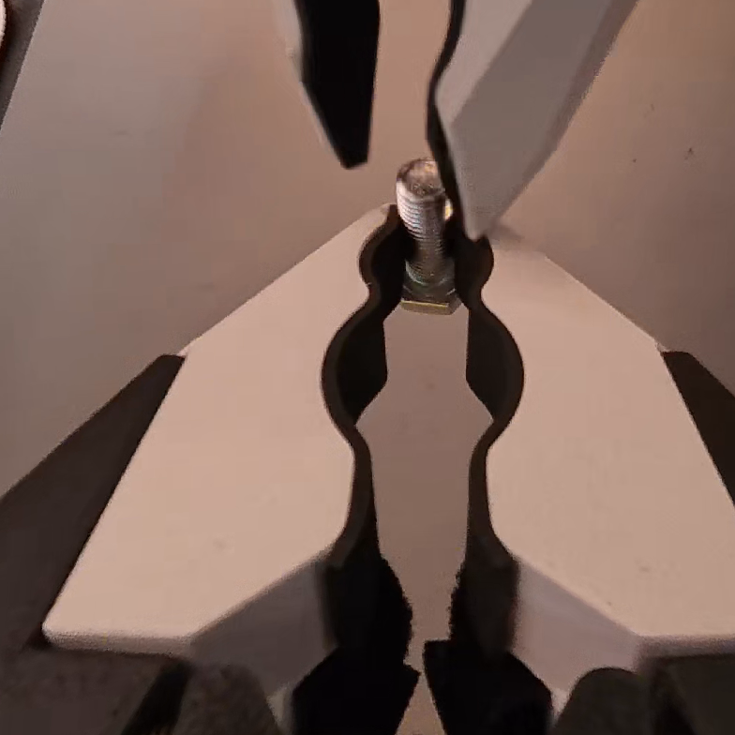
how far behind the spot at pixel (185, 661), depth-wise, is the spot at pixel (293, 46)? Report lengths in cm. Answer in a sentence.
The extra depth of the spot at pixel (293, 46) over the spot at pixel (185, 661) is 4 cm.
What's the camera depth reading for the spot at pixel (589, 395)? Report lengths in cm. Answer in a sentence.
The range from the camera to the spot at pixel (589, 395) is 9 cm.
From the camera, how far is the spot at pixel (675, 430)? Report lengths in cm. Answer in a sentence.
The camera is separated from the spot at pixel (675, 430) by 8 cm.
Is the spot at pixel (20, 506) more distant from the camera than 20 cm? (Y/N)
N
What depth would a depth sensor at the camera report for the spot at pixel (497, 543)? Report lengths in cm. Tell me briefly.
The spot at pixel (497, 543) sits 7 cm from the camera.
